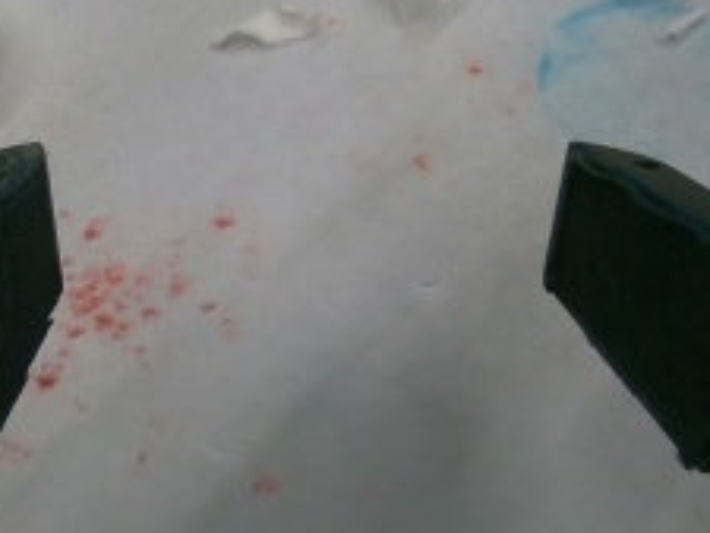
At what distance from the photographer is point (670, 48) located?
15.8 centimetres

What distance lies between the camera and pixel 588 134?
0.150 meters

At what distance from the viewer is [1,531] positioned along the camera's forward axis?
0.125 m

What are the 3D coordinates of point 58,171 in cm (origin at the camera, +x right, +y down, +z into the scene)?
(-7.6, -2.4, 16.8)

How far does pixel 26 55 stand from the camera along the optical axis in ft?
0.634

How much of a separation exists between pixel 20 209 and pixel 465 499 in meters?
0.084

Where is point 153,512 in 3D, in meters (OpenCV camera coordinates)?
(-0.037, 0.045, 0.124)

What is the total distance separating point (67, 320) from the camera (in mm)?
146

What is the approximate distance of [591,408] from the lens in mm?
123

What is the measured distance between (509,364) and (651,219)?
0.050 meters

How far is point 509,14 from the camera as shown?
6.71 inches

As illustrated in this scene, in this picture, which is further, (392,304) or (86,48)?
(86,48)

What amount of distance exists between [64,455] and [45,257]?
53 millimetres

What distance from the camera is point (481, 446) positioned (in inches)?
4.82

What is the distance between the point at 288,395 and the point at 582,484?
52 millimetres

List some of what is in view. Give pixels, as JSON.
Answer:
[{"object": "faint blue ring", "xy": [654, 74]}]

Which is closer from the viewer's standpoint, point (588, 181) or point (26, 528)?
point (588, 181)

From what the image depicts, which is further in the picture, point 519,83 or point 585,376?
point 519,83
